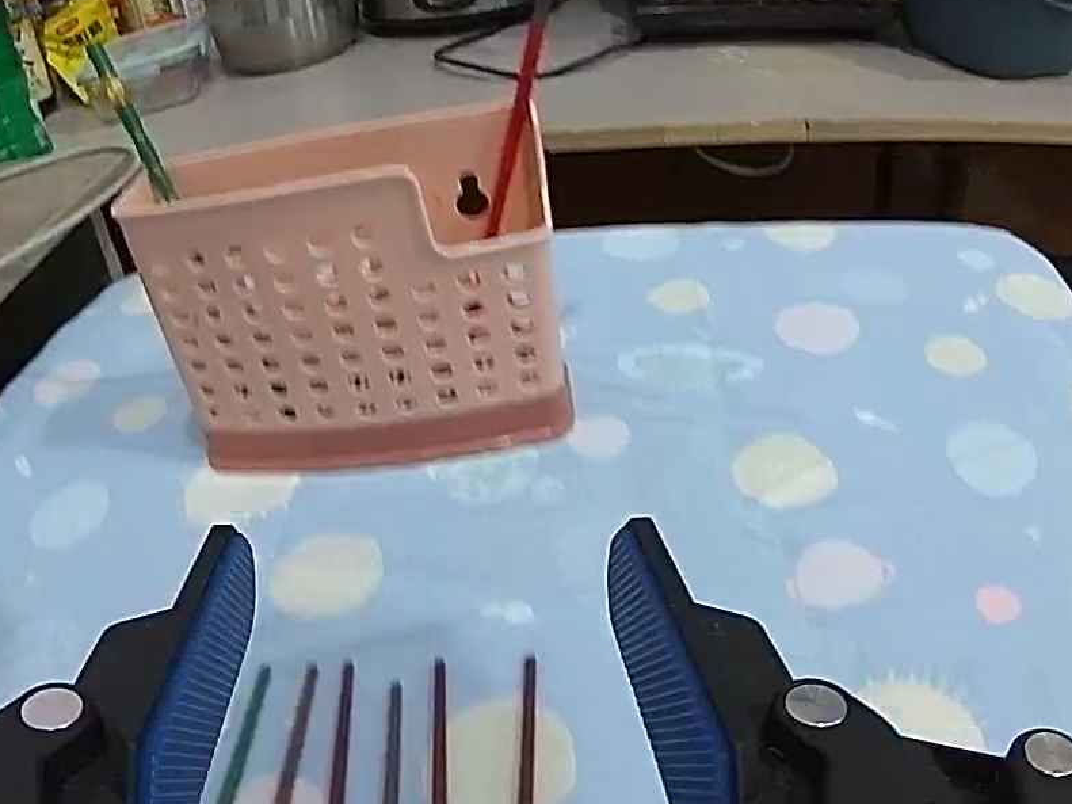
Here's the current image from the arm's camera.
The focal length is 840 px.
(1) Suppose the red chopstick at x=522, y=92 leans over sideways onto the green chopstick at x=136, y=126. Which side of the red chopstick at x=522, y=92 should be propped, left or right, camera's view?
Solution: Left
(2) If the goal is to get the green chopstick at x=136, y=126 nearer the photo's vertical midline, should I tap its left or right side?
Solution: Left
